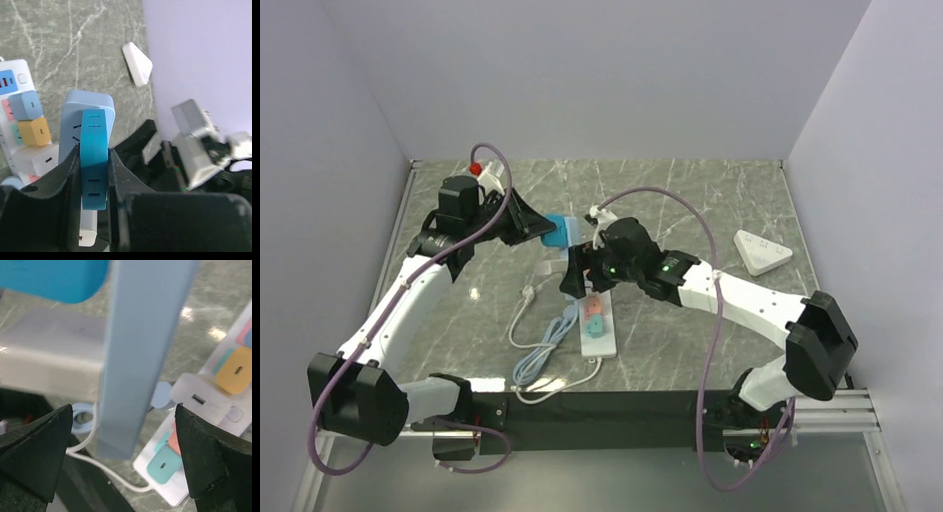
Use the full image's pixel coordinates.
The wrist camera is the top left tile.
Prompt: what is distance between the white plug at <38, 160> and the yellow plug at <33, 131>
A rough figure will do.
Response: Approx. 4 cm

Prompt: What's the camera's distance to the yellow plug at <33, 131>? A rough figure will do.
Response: Approx. 31 cm

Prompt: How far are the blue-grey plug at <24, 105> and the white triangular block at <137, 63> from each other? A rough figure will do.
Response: Approx. 42 cm

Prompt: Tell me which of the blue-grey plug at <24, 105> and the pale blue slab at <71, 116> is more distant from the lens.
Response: The blue-grey plug

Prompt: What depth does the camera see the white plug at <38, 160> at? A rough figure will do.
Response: Approx. 30 cm

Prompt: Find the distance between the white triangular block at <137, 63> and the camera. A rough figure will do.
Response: Approx. 62 cm

